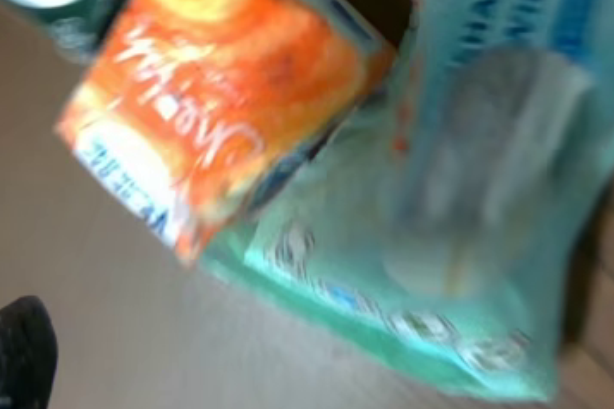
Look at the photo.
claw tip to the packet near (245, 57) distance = 54 millimetres.
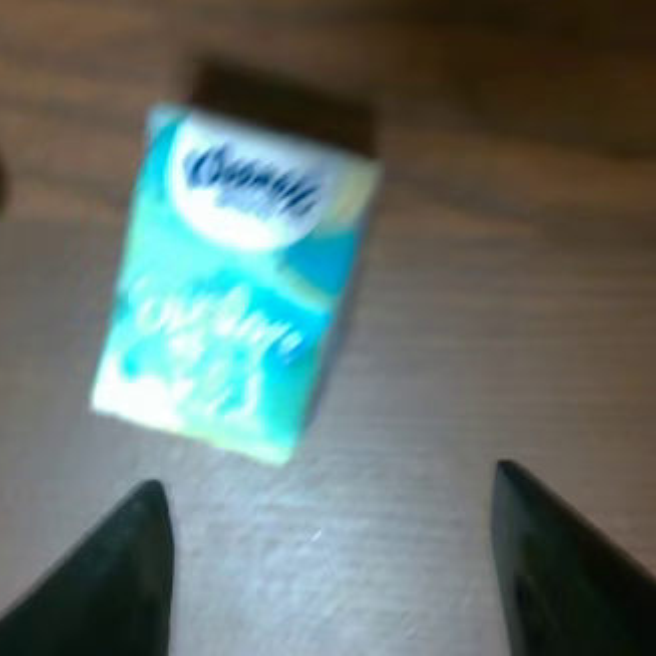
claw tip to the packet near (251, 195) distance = 74 millimetres.
